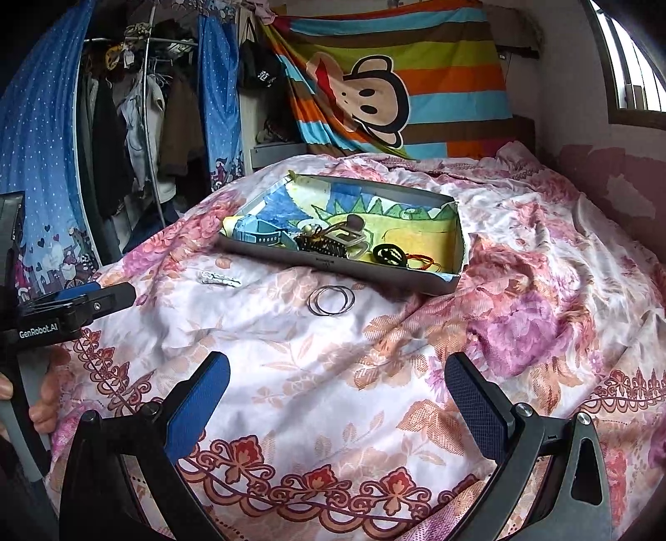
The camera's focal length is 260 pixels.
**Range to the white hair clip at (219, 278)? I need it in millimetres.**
322

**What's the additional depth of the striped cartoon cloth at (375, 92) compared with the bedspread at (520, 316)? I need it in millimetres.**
1095

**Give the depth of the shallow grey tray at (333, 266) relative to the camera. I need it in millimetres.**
317

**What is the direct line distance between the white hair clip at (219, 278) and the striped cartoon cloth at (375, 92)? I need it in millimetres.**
1615

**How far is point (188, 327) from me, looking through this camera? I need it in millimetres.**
243

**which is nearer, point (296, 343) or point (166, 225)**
point (296, 343)

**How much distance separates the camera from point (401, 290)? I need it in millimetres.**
308

